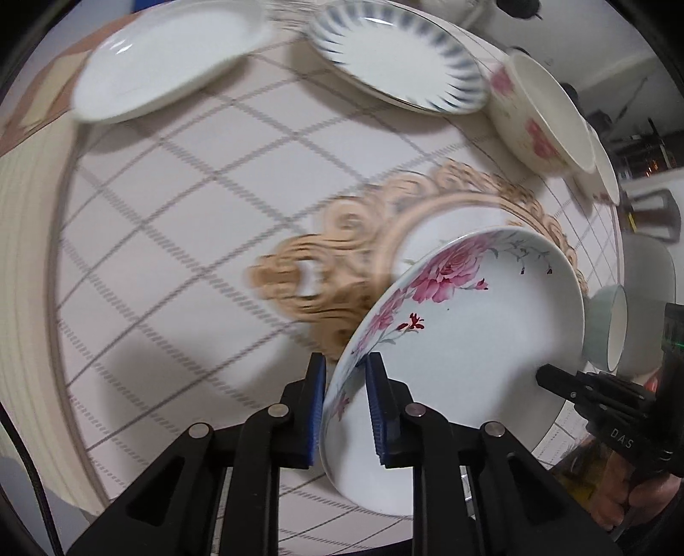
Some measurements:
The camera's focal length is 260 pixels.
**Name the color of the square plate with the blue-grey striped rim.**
The plate with the blue-grey striped rim is round rather than square, and it is mostly white.

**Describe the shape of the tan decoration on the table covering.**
Ornate, curling scrollwork

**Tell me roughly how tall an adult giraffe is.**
An adult giraffe is roughly 4.5 to 5.5 meters tall.

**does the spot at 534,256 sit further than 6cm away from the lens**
Yes.

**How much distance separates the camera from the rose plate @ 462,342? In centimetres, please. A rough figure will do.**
It's roughly 15cm from the lens.

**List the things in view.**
In view are a white plate with pink flowers, a plate with a striped rim, a plain white dish, floral and plain cups, a tan scrollwork design, a checked tablecloth, black gripper jaws, and part of a hand.

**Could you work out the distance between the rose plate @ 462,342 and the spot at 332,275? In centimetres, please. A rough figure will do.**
Roughly 9cm in a straight line.

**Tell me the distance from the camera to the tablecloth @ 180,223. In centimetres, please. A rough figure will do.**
Roughly 14cm.

